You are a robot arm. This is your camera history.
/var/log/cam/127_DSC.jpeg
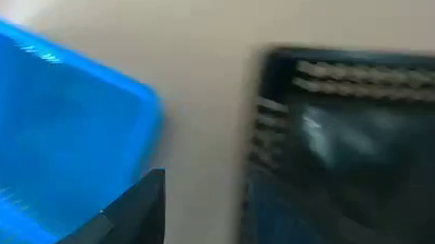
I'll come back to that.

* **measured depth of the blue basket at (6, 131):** 0.222 m
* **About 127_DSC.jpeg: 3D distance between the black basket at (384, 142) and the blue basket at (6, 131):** 0.241 m
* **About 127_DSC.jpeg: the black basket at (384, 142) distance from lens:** 0.200 m
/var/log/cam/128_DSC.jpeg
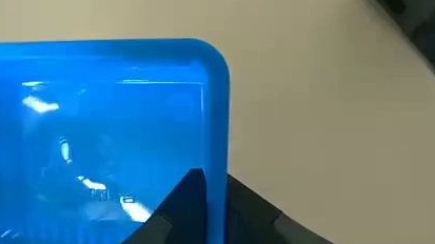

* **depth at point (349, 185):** 0.227 m
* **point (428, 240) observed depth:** 0.219 m
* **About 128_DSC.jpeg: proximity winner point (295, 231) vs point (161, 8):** point (295, 231)
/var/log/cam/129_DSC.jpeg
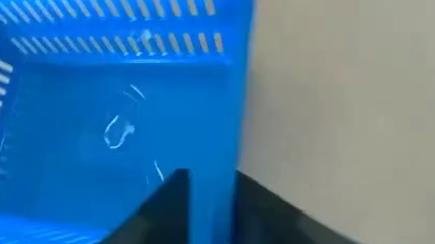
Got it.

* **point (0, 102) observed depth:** 0.179 m
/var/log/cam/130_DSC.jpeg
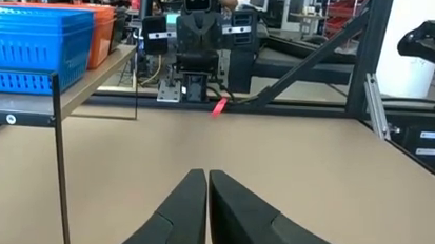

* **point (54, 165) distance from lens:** 0.412 m
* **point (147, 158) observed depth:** 0.458 m
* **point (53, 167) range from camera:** 0.407 m
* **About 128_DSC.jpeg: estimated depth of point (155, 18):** 0.262 m
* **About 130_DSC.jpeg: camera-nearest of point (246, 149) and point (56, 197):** point (56, 197)
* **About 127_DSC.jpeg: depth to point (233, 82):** 0.209 m
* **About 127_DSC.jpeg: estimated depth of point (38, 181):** 0.221 m
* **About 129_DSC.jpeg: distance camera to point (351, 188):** 0.151 m
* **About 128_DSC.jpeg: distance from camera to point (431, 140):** 0.232 m
